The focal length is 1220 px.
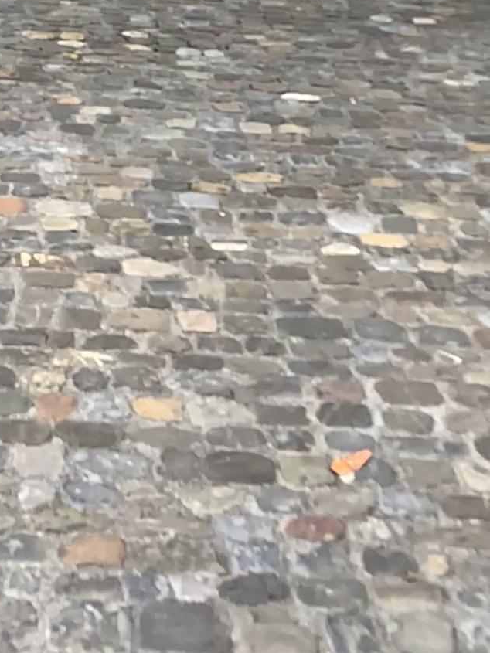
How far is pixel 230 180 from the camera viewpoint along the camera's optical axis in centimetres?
338

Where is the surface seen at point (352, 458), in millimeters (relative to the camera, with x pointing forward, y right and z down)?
(2291, 192, 236)

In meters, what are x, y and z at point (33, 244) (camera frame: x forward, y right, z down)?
(2.91, -0.51, -0.19)

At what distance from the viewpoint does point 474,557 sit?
6.85 ft

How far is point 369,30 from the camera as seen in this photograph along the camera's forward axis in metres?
4.95

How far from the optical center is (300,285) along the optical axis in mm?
2886

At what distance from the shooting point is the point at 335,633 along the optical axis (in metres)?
1.89

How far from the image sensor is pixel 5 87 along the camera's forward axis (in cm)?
388

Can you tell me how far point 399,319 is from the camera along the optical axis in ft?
9.16

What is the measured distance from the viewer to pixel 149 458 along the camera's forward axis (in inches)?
87.3

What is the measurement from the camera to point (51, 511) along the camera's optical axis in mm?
2053

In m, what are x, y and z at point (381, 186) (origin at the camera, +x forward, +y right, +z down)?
(3.47, 0.38, -0.39)
